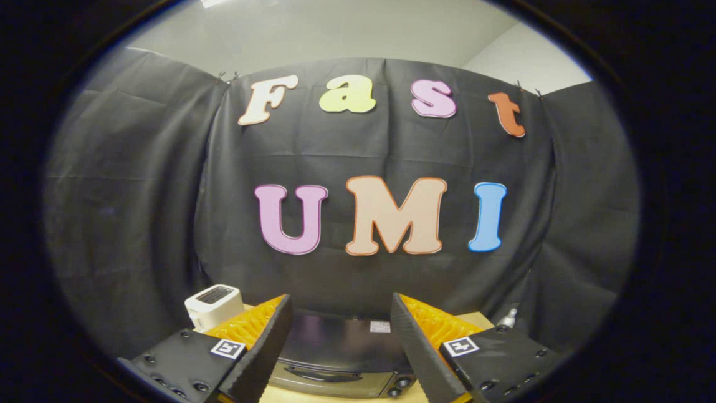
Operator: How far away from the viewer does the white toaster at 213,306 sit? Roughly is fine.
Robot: ~426 mm
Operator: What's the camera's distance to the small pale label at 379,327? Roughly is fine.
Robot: ~414 mm
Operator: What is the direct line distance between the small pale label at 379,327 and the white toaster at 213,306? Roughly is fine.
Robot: ~500 mm
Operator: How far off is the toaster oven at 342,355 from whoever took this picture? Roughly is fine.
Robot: ~290 mm
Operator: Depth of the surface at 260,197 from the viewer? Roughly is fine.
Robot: ~764 mm
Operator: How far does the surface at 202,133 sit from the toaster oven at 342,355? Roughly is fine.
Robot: ~1195 mm
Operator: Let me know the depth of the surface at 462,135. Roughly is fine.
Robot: ~702 mm
